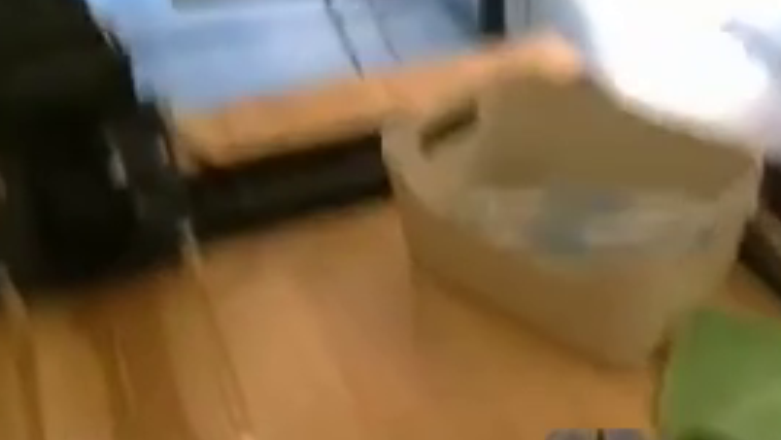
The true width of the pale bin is 9 inches.
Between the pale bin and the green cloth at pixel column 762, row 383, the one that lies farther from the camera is the pale bin.
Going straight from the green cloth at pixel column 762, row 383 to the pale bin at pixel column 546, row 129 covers 9 inches.
